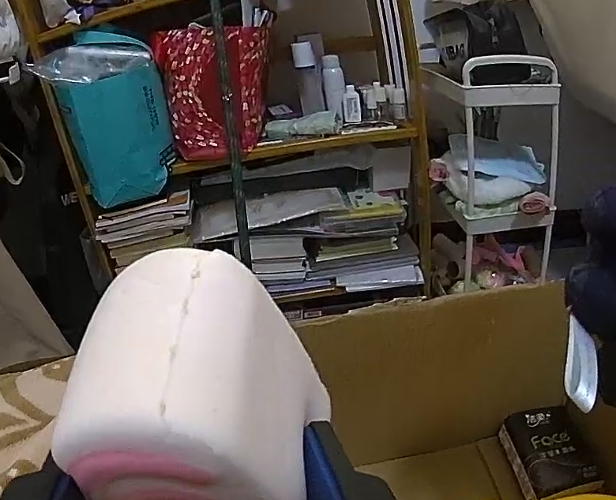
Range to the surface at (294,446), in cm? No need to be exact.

10

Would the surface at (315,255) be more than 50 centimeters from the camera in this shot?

Yes.

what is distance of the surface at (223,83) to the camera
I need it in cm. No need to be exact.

77

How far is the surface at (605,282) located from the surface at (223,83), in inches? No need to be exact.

30

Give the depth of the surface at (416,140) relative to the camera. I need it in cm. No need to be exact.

93

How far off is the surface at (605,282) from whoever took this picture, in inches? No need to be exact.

4

